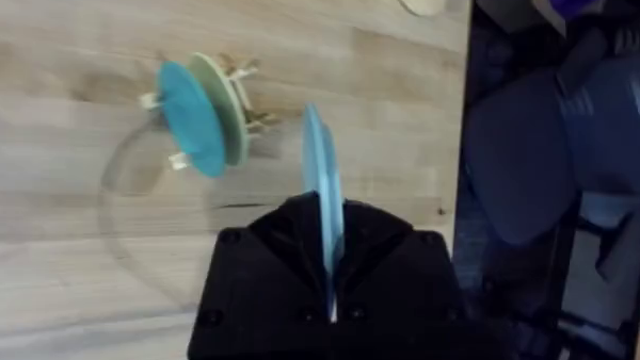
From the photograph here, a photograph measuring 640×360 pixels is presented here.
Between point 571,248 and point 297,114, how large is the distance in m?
2.22

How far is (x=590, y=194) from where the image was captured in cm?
140.5

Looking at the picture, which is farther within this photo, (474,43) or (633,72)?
(474,43)

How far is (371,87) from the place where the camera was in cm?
52.9

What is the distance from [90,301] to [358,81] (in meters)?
0.40

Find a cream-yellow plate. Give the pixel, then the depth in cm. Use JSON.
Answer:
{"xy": [221, 99], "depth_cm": 33.7}

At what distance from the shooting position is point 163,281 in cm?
42.6

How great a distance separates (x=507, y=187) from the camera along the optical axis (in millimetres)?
1191

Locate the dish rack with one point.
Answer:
[242, 99]

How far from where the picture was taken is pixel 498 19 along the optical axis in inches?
65.56

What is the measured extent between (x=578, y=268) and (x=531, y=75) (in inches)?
55.18

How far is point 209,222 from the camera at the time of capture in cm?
44.4

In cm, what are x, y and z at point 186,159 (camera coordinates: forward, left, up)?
(41.3, 14.1, 2.2)

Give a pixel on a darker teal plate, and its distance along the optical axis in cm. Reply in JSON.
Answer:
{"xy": [192, 118], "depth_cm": 36.3}

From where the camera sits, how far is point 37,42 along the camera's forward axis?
366 millimetres

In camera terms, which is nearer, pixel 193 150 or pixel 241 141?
pixel 241 141

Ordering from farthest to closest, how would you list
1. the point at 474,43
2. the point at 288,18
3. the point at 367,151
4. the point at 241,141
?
the point at 474,43 > the point at 367,151 > the point at 288,18 > the point at 241,141

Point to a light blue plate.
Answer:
(324, 195)

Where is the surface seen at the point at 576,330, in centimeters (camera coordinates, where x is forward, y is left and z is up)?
(147.9, -98.5, -58.1)

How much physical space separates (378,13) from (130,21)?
0.31m

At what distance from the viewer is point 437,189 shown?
59.1 centimetres
